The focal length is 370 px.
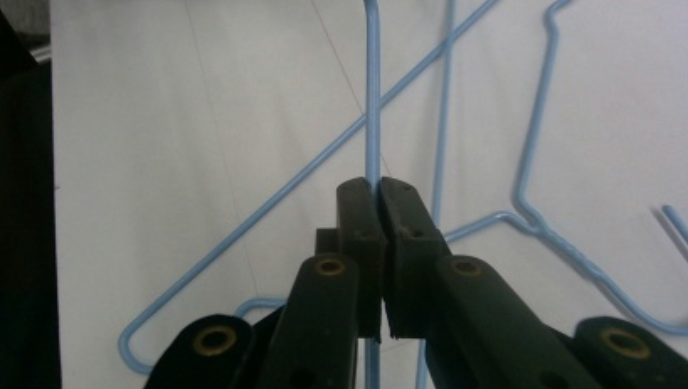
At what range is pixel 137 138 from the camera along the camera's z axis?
0.238 m

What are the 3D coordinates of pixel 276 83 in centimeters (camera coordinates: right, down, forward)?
(-4.6, -7.5, 24.6)

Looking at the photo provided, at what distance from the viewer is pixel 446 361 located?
65mm

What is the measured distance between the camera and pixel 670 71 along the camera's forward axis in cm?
22.7

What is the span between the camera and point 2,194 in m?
0.299

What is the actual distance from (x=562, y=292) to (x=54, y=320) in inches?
13.36

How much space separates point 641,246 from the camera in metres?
0.191

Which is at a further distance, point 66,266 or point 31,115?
point 31,115

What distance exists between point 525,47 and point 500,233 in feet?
0.428

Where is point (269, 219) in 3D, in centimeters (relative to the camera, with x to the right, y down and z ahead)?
(-4.3, 1.5, 21.1)

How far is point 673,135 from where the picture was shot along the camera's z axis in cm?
21.1

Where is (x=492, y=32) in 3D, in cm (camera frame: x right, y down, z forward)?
(10.1, -11.0, 24.8)

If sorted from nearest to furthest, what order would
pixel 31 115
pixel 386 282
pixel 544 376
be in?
pixel 544 376 < pixel 386 282 < pixel 31 115

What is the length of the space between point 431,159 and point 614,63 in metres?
0.136

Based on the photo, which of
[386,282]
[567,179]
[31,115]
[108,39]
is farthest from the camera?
[31,115]

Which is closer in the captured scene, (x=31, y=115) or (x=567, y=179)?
(x=567, y=179)

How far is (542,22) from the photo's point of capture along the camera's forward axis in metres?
0.248

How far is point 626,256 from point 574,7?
0.565ft

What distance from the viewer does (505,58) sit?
0.786 ft

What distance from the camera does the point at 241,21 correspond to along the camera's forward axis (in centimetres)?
26.9

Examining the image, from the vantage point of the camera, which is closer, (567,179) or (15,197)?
(567,179)

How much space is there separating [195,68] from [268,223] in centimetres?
13.1

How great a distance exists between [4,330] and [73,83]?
0.189 metres
